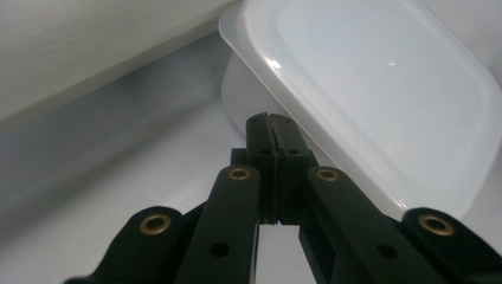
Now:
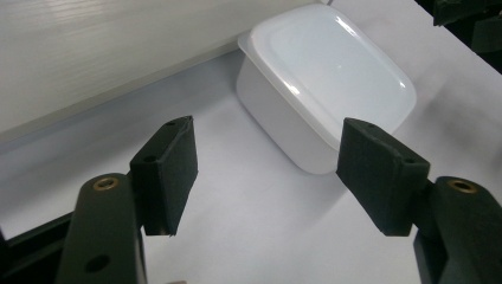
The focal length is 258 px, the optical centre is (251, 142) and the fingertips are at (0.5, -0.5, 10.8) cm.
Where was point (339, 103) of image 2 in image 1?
[393, 128]
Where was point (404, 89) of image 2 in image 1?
[490, 103]
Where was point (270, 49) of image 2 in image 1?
[276, 36]
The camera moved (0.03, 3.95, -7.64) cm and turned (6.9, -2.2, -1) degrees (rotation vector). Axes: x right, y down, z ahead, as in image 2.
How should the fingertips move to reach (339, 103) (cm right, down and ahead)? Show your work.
Same point in image 1: (393, 128)
Lens distortion: small
Corrected for the turn = (393, 128) rotated by (-6.9, 2.2, 1) degrees = (406, 162)
Parallax in x = 406 - 339 = 67 px
Pixels from centre = 406 - 251 = 155 px
Depth = (focal length · move right - pixels from centre · move ahead) / parallax = (258 · 0.03 - 155 · (-7.64)) / 67 = (7.74 - (-1184.2)) / 67 = 1191.94 / 67 = 17.8 cm
Right of the camera = (x - centre x) · depth / focal length = (339 - 251) · 17.8 / 258 = 6.1 cm
Down from the camera = (y - centre y) · depth / focal length = (103 - 142) · 17.8 / 258 = -2.7 cm
From the fingertips = (right, down, depth) - fingertips = (6.1, -2.7, 17.8) - (0.5, -0.5, 10.8) = (5.6, -2.2, 7.0) cm
Between the fingers? no
